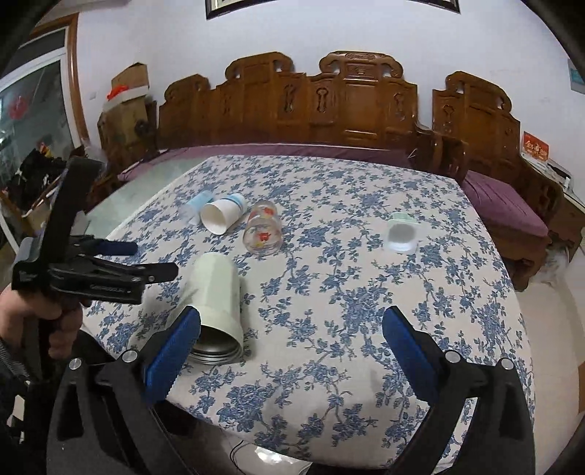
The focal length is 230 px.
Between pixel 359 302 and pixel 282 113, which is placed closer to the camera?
pixel 359 302

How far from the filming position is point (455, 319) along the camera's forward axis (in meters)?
0.256

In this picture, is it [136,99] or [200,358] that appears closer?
[200,358]

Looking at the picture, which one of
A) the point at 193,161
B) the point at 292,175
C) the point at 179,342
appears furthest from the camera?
the point at 193,161

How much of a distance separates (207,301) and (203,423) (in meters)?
0.150

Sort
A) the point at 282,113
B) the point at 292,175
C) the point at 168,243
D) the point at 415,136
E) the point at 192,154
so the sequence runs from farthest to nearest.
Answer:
the point at 192,154, the point at 282,113, the point at 415,136, the point at 292,175, the point at 168,243

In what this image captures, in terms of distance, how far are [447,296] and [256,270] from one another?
0.318 metres

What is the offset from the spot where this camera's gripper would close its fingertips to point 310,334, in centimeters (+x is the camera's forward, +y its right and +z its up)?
(14.3, 2.4, -7.5)

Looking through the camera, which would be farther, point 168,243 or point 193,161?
point 193,161

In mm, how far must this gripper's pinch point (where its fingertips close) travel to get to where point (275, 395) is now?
155

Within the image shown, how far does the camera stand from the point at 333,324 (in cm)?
28.1

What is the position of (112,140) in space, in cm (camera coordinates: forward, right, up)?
(138.3, -162.4, 96.0)

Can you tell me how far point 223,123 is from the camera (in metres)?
1.479

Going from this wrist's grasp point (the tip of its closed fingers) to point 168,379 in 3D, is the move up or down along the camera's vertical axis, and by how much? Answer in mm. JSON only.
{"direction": "down", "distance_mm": 18}

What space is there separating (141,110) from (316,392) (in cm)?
240.4

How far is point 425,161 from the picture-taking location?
2.558ft

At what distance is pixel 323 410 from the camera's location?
0.195 metres

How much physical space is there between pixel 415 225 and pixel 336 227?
0.157m

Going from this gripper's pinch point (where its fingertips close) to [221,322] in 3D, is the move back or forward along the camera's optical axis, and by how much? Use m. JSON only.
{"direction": "forward", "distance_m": 0.086}

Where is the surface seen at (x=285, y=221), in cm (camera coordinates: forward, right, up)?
(46.8, -1.1, 5.2)

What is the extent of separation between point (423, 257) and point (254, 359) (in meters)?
0.329

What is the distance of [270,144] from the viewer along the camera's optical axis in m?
1.385

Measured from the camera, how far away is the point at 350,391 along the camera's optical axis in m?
0.209

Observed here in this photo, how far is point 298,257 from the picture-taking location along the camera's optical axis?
15.11 inches

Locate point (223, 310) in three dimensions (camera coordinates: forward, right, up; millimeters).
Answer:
(229, -73, -68)

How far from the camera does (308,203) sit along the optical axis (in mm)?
517

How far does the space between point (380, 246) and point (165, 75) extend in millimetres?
2311
